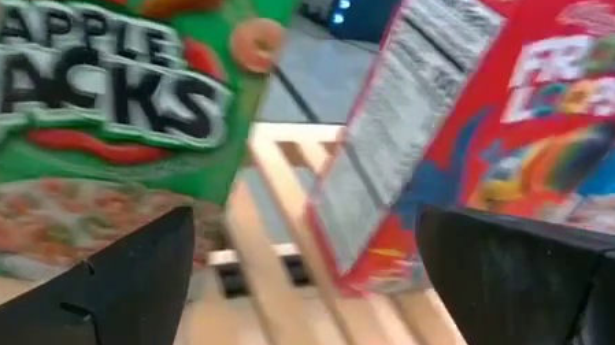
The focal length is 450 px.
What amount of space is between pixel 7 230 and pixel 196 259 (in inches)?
2.20

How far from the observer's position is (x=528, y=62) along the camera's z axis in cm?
10.8

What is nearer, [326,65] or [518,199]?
[518,199]

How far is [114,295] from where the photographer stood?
0.065m

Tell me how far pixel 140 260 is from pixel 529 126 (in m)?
0.105

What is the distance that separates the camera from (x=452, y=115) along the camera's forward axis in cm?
11.5

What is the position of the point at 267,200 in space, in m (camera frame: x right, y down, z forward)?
(-0.018, 0.012, 0.200)

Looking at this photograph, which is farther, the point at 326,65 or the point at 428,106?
the point at 326,65

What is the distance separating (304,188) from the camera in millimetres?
213

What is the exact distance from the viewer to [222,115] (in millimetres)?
108

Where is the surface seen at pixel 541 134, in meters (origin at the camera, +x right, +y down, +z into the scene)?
(0.064, -0.011, 0.129)

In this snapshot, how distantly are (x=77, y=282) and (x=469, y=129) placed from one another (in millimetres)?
98

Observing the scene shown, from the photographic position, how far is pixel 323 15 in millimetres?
3249

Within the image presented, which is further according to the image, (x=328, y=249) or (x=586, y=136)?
(x=328, y=249)

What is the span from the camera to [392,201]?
135 mm

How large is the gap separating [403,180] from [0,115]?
4.11 inches

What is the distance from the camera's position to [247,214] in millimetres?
177

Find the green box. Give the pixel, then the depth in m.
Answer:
(95, 75), 0.092 m
